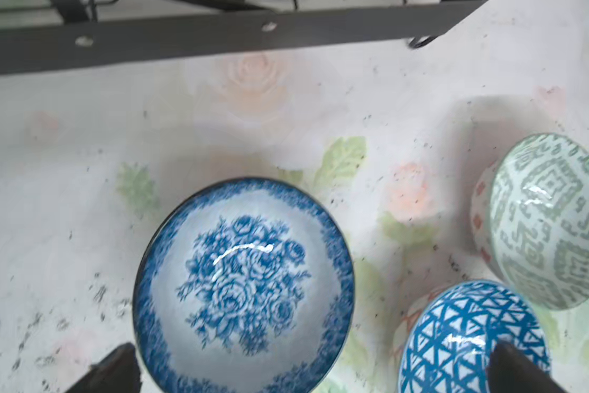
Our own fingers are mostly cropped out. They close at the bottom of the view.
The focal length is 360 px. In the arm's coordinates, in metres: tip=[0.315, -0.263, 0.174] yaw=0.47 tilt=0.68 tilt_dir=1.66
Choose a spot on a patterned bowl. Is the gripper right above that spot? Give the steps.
Patterned bowl: at (242, 301)
Spot straight below the gripper: (246, 282)
Error right in the image ≈ -0.002 m
Error up in the image ≈ -0.011 m
Image right, in the arm's axes = (cos(yaw), sin(yaw)) = (cos(0.47), sin(0.47)) = (0.892, 0.453)
Image up, in the arm's axes = (-sin(yaw), cos(yaw)) = (-0.453, 0.892)
Move = error right · image right + error up · image up = -0.002 · (0.892, 0.453) + (-0.011) · (-0.453, 0.892) = (0.003, -0.011) m
New position = tip + move = (0.315, -0.263) + (0.003, -0.011) = (0.318, -0.274) m
Length of the move = √(0.003² + (-0.011)²) = 0.011 m
Lined up (within 0.02 m)? 0.011 < 0.02, so yes
